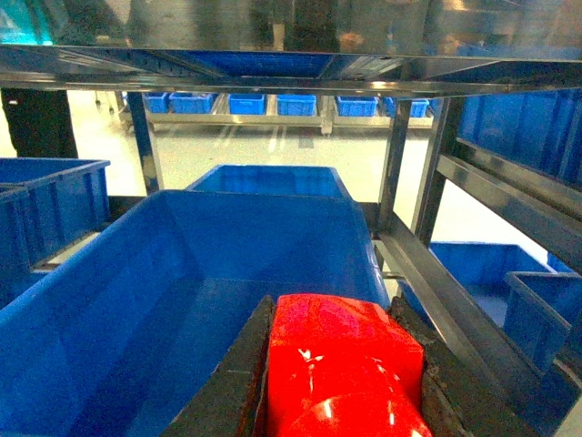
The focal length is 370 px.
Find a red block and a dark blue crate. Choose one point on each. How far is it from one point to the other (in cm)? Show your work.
Red block: pixel (344, 368), depth ≈ 7.1 cm
Dark blue crate: pixel (137, 309), depth ≈ 51.1 cm
Difference in the image plane ≈ 24.5 cm
Depth difference = 51.1 − 7.1 = 44.0 cm
Straight-line distance = √(difference in the image plane² + depth difference²) = √(24.5² + 44.0²) = 50.4 cm
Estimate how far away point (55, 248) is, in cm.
81.5
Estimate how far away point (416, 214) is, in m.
0.975
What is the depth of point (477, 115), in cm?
82.2
